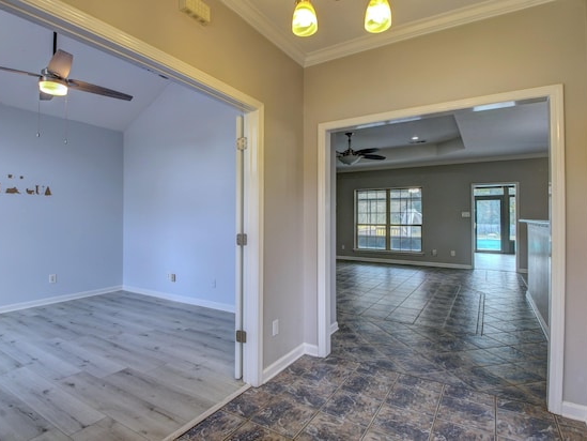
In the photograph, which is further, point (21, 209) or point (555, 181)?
point (21, 209)

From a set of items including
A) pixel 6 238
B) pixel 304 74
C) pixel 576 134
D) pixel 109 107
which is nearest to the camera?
pixel 576 134

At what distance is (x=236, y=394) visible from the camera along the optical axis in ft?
7.63

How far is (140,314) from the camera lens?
425 centimetres

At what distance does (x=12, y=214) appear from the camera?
4.31m

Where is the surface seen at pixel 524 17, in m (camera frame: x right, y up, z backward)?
(1.55, 1.37, -2.29)

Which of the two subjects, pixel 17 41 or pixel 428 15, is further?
pixel 17 41

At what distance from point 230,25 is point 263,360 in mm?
2477

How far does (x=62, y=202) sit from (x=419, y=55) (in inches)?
203

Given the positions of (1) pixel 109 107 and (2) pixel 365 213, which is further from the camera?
(2) pixel 365 213

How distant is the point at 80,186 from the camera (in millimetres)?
5058

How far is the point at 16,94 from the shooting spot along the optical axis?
4.15 metres

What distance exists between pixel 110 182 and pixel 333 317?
14.4ft

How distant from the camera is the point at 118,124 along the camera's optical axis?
5490 mm

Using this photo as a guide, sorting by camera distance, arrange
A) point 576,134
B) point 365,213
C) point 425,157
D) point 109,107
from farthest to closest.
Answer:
1. point 365,213
2. point 425,157
3. point 109,107
4. point 576,134

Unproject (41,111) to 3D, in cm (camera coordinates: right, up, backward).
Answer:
(-370, 159, -458)

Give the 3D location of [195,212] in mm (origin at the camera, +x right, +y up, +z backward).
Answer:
(-1494, 120, -4849)

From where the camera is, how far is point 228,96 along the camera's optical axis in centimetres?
223

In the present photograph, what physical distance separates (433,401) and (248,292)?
4.93ft

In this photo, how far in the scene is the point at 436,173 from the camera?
340 inches

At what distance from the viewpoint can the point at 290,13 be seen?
7.97ft

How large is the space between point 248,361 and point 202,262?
8.27 ft

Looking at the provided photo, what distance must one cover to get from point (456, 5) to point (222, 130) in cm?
310
